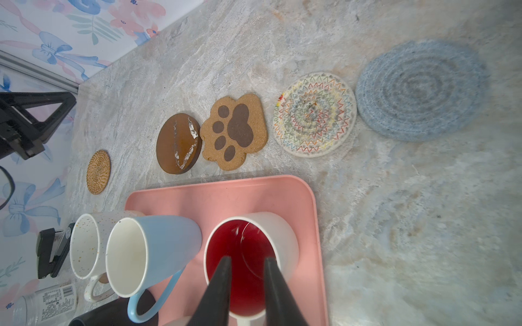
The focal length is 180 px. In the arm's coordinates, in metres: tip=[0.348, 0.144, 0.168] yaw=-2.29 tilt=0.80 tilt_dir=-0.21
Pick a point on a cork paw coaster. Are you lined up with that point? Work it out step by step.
Cork paw coaster: pixel (234, 135)
Spot straight below the gripper: (305, 231)
Offset right in the picture ≈ -0.105 m
Offset up in the picture ≈ 0.134 m
Picture right, in the arm's axes = (cos(yaw), sin(yaw)) = (cos(-2.29), sin(-2.29)) = (-0.659, -0.752)
Picture up, in the arm's axes = (-sin(yaw), cos(yaw)) = (0.752, -0.659)
Move = offset right × picture right + offset up × picture up = -0.105 × (-0.659, -0.752) + 0.134 × (0.752, -0.659) = (0.170, -0.009) m
New position = tip + move = (0.348, 0.144) + (0.170, -0.009) = (0.518, 0.135) m
Length of the move = √(0.170² + (-0.009)²) = 0.170 m
Lined up (within 0.02 m)? 0.170 ≥ 0.02, so no
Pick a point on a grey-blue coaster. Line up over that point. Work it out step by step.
Grey-blue coaster: pixel (421, 90)
Spot straight below the gripper: (305, 231)
Offset right in the picture ≈ 0.128 m
Offset up in the picture ≈ 0.140 m
Picture right, in the arm's axes = (cos(yaw), sin(yaw)) = (cos(-2.29), sin(-2.29)) = (-0.659, -0.752)
Picture up, in the arm's axes = (-sin(yaw), cos(yaw)) = (0.752, -0.659)
Move = offset right × picture right + offset up × picture up = 0.128 × (-0.659, -0.752) + 0.140 × (0.752, -0.659) = (0.021, -0.189) m
New position = tip + move = (0.348, 0.144) + (0.021, -0.189) = (0.369, -0.045) m
Length of the move = √(0.021² + (-0.189)²) = 0.190 m
Lined up before moving (within 0.02 m)? 0.190 ≥ 0.02, so no
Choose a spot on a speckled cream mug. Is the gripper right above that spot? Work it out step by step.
Speckled cream mug: pixel (84, 233)
Spot straight below the gripper: (305, 231)
Offset right in the picture ≈ -0.355 m
Offset up in the picture ≈ -0.017 m
Picture right, in the arm's axes = (cos(yaw), sin(yaw)) = (cos(-2.29), sin(-2.29)) = (-0.659, -0.752)
Picture up, in the arm's axes = (-sin(yaw), cos(yaw)) = (0.752, -0.659)
Move = offset right × picture right + offset up × picture up = -0.355 × (-0.659, -0.752) + (-0.017) × (0.752, -0.659) = (0.221, 0.278) m
New position = tip + move = (0.348, 0.144) + (0.221, 0.278) = (0.569, 0.422) m
Length of the move = √(0.221² + 0.278²) = 0.355 m
Lined up (within 0.02 m)? 0.355 ≥ 0.02, so no
